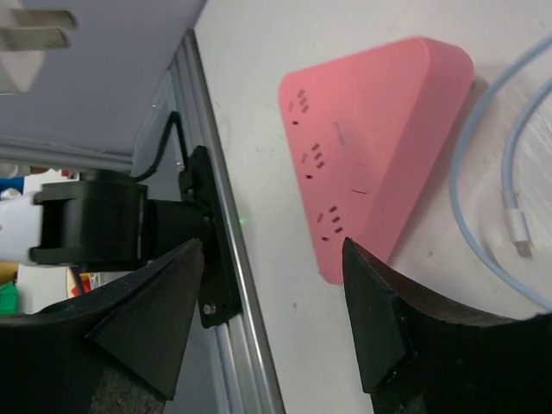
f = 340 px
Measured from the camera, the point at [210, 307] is 34.3 cm away.
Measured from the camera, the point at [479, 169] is 16.6 cm away.
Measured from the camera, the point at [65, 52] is 45.7 cm away.
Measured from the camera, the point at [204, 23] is 44.6 cm away.
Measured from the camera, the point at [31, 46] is 10.3 cm away.
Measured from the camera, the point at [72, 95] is 51.7 cm away.
